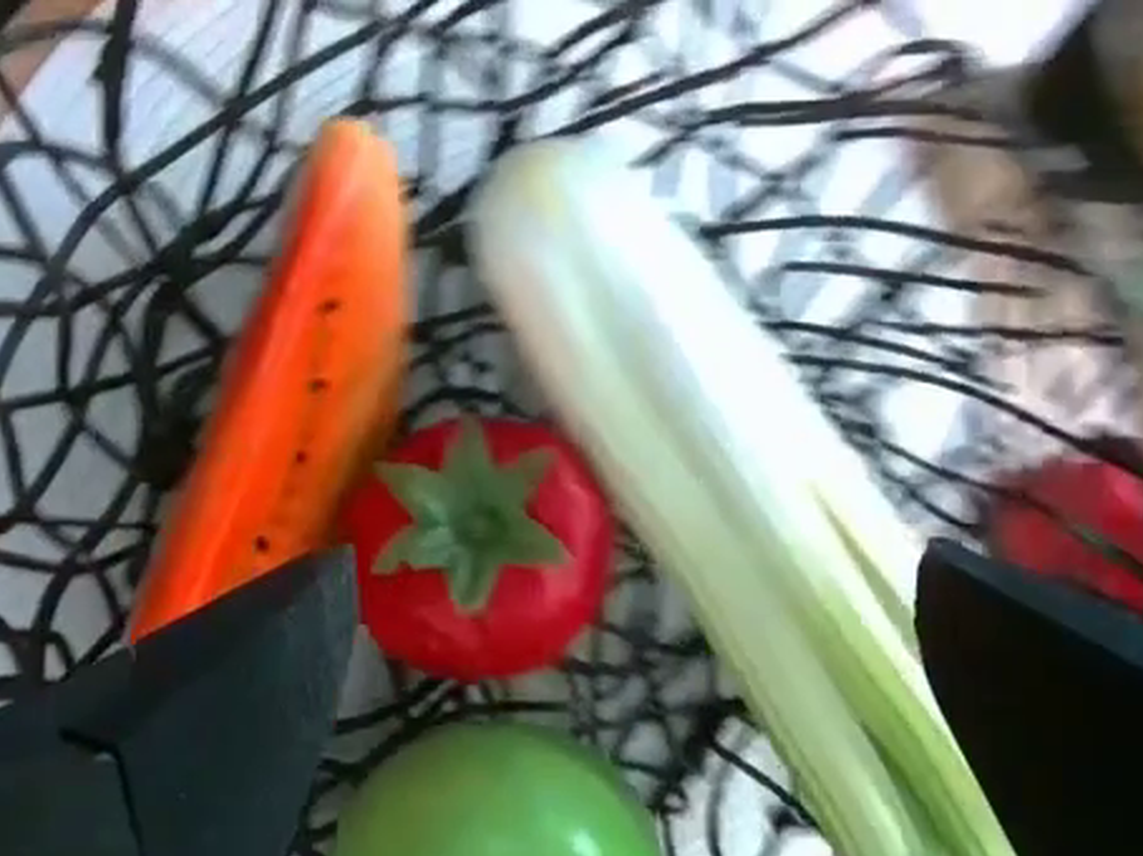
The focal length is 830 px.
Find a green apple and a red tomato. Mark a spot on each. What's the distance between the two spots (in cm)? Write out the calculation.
Green apple: pixel (504, 819), depth: about 17.9 cm
Red tomato: pixel (474, 545), depth: about 18.6 cm
Difference across the image: about 6.0 cm
Depth difference = 18.6 - 17.9 = 0.7 cm
Total distance = sqrt(difference across the image^2 + depth difference^2) = sqrt(6.0^2 + 0.7^2) = 6.0 cm
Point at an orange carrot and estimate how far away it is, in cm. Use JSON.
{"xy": [278, 378], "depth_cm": 17.1}
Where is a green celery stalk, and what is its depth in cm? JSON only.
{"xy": [731, 479], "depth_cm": 18.3}
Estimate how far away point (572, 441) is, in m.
0.193
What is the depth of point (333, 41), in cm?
25.2
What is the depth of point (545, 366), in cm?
19.1
